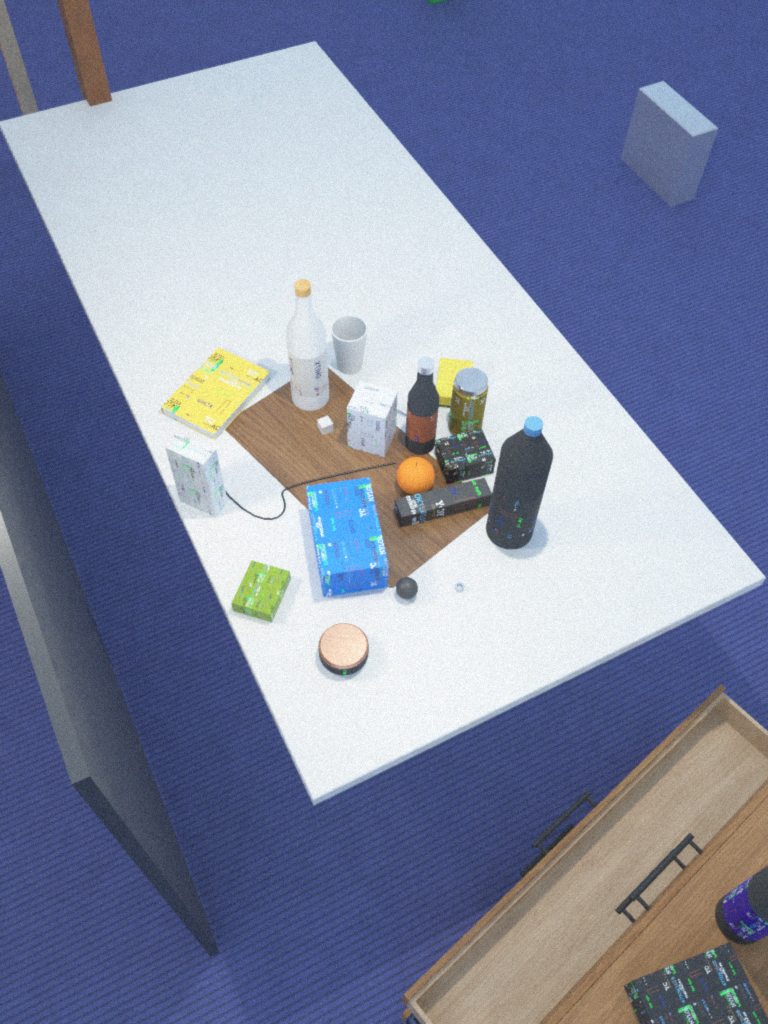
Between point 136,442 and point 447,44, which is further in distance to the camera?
point 447,44

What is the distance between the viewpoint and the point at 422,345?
201.4 centimetres

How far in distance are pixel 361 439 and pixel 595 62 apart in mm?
2695

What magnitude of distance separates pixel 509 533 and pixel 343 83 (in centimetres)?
152.6

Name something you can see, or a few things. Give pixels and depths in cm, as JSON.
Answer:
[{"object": "ball", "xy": [407, 588], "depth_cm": 163.6}]

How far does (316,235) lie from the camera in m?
2.207

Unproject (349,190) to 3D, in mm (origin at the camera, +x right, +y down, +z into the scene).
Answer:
(-85, -788, 2302)

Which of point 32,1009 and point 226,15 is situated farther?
point 226,15

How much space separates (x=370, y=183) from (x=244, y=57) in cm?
180.3

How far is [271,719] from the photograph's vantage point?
2187 millimetres

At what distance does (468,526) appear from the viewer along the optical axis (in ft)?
5.757

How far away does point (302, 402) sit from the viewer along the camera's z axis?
6.198 feet

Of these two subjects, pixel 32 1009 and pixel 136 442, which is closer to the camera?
pixel 32 1009

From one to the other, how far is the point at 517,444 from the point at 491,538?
0.261 meters

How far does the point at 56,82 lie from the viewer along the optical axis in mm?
3612

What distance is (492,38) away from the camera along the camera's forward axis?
151.16 inches

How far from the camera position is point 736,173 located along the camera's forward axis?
3.367 m

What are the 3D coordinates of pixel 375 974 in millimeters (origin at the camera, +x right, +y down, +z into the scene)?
(-17, 930, 1889)
